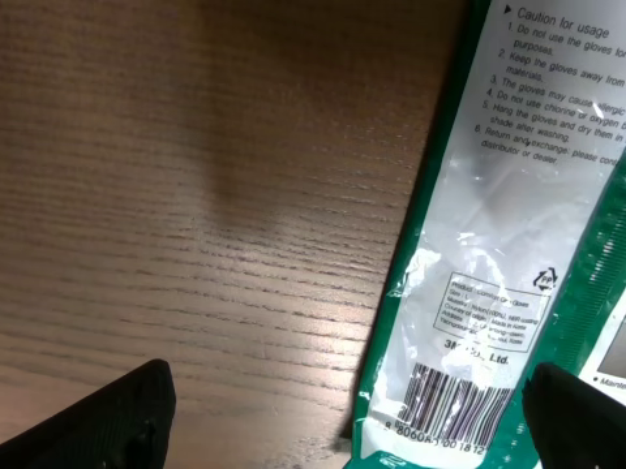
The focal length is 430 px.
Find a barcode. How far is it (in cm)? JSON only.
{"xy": [453, 411], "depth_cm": 15.8}
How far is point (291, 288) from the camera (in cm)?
15.1
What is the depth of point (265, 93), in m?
0.128
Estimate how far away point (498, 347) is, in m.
0.148
